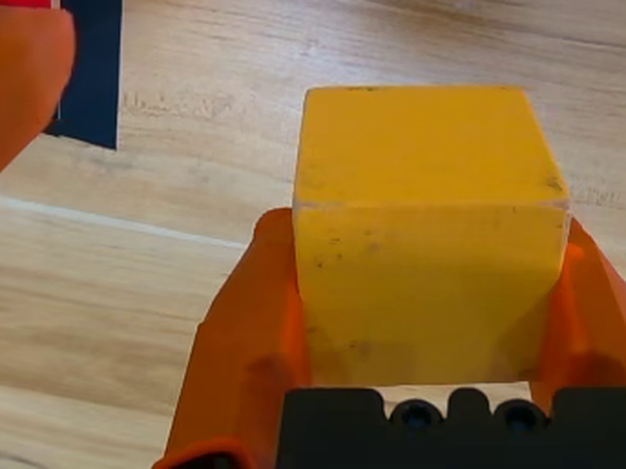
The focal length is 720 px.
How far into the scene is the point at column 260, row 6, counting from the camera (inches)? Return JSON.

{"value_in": 9}

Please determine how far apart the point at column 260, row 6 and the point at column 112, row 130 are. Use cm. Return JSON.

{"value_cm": 7}

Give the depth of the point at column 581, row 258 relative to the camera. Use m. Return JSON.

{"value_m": 0.12}

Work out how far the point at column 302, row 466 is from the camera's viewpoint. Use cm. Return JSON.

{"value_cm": 7}

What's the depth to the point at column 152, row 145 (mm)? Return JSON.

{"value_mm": 252}

